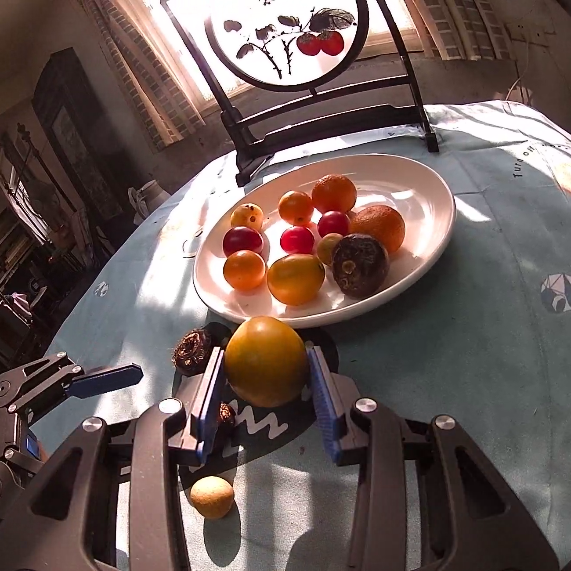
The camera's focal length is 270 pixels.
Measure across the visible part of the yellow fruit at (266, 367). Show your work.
True size ~ 4.2 cm
Opposite edges: (256, 316), (275, 406)
Apparent size = sqrt((275 - 256)**2 + (406 - 316)**2) = 92 px
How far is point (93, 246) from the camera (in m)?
1.715
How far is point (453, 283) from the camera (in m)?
0.161
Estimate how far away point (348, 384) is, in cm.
9.3
